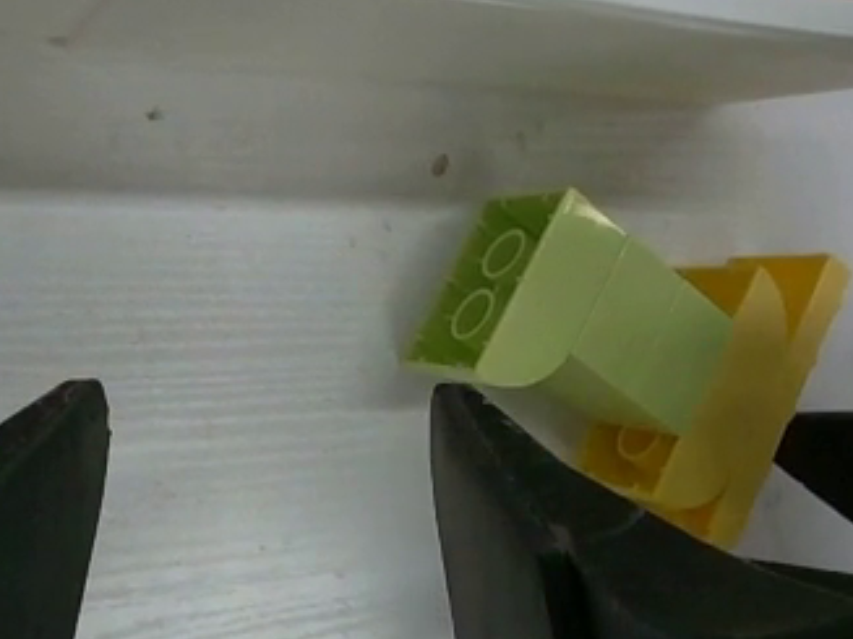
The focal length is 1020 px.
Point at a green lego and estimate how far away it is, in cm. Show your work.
Position in the image: (556, 303)
Edge pixels: (457, 260), (707, 384)
Size in pixels = √((707 − 457)² + (384 − 260)²) = 279 px
Actual size ≈ 6.4 cm
Depth = focal length × actual size ÷ size in pixels = 1020 × 6.4 ÷ 279 = 23.4 cm
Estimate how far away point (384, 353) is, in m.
0.236
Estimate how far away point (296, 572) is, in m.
0.226
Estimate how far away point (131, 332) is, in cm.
21.1
